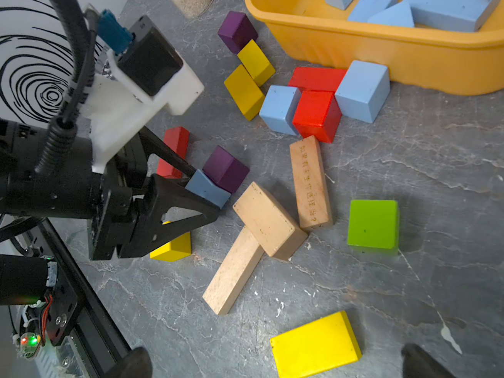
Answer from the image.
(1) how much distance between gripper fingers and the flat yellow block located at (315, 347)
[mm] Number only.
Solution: 100
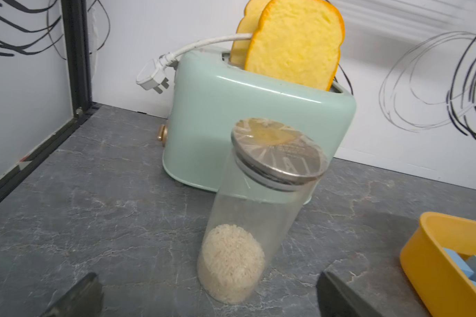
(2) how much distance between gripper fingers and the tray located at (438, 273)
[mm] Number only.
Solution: 298
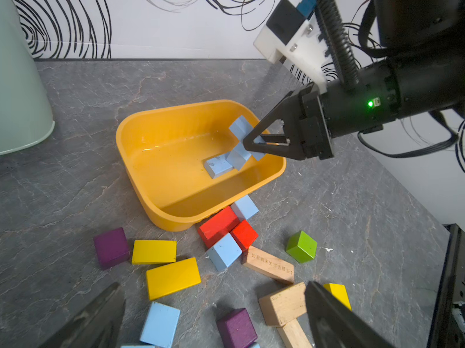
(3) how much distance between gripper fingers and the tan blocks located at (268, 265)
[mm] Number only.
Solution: 204
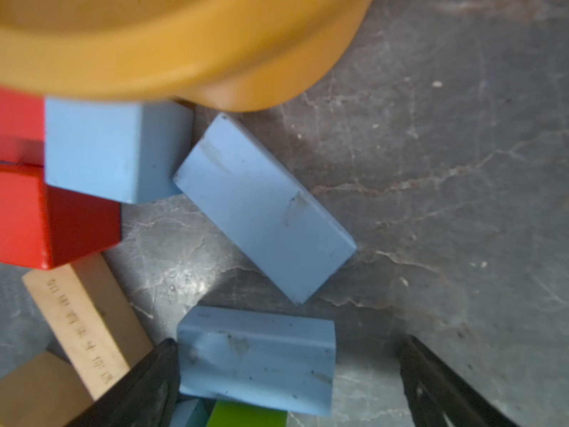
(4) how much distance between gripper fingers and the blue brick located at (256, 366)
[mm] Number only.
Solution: 14
